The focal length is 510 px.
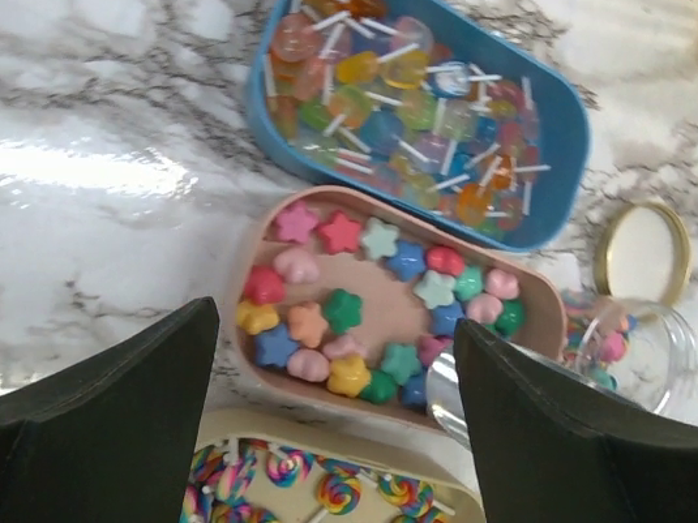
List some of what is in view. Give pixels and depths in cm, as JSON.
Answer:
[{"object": "pink tray", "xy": [382, 305], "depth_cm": 29.1}]

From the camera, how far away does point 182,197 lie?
0.836 feet

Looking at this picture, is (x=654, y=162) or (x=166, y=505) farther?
(x=654, y=162)

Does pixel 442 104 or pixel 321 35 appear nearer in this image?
pixel 321 35

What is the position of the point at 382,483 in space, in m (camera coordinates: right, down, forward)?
(0.020, 0.129, 0.294)

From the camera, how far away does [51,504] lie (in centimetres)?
6.9

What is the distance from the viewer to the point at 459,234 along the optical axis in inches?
10.87

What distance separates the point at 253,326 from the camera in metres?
0.249

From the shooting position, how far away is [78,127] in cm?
23.6

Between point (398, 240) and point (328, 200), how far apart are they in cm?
4.9

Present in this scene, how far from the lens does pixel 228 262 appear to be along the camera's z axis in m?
0.265

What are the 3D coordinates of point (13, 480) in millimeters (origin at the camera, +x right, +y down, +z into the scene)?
(-40, 26, 60)

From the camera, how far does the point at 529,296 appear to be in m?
0.310

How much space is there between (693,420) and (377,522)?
11.23 inches

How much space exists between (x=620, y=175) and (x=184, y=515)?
1.132ft

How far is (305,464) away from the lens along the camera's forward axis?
0.910 feet

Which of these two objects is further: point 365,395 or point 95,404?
point 365,395

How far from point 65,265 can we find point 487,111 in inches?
9.23
